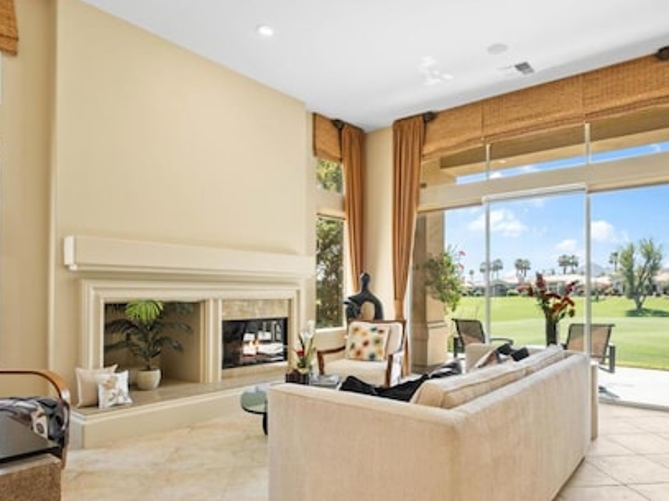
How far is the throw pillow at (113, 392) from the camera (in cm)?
396.5
